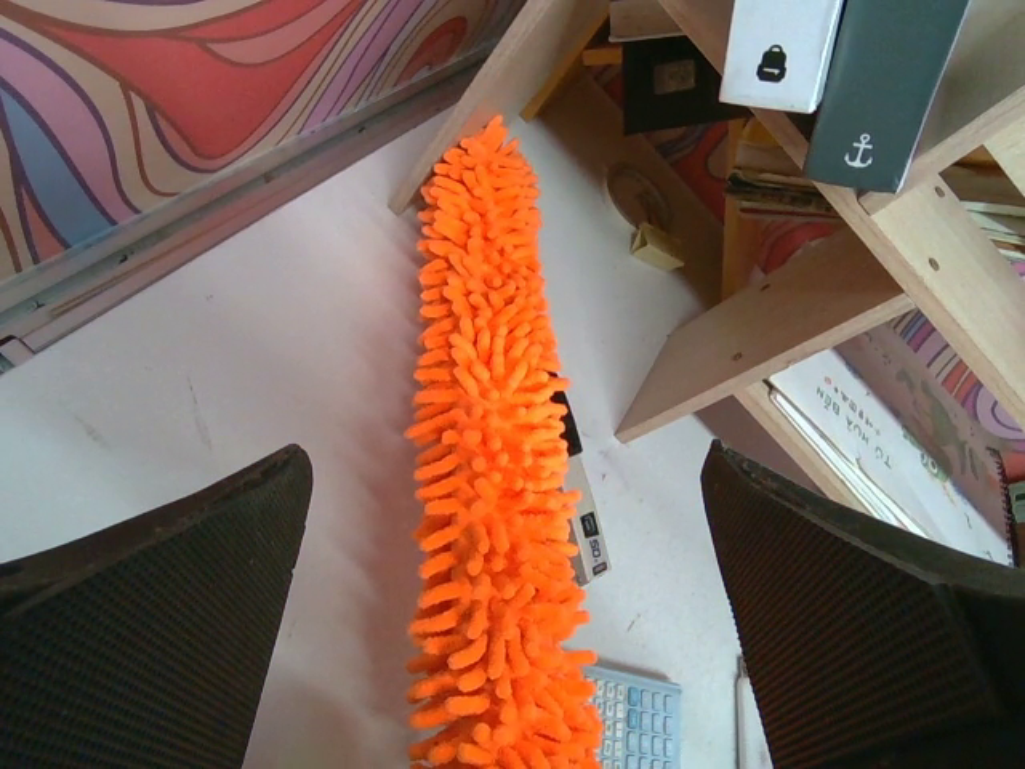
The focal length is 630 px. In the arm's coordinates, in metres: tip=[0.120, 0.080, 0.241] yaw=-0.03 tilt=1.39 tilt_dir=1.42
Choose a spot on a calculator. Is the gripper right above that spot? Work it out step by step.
Calculator: pixel (638, 705)
Where the gripper would land: (261, 593)
Offset right in the image ~ 0.243 m
Offset up in the image ~ -0.054 m
Image right, in the arm's axes = (cos(yaw), sin(yaw)) = (cos(-0.03), sin(-0.03)) = (1.000, -0.030)
Image up, in the arm's axes = (-sin(yaw), cos(yaw)) = (0.030, 1.000)
Move = offset right * image right + offset up * image up = 0.243 * (1.000, -0.030) + (-0.054) * (0.030, 1.000) = (0.241, -0.061) m
Goal = tip + move = (0.120, 0.080) + (0.241, -0.061) = (0.361, 0.019) m
Distance to move = sqrt(0.241**2 + (-0.061)**2) = 0.249 m
Lined up (within 0.02 m)? 0.249 >= 0.02, so no
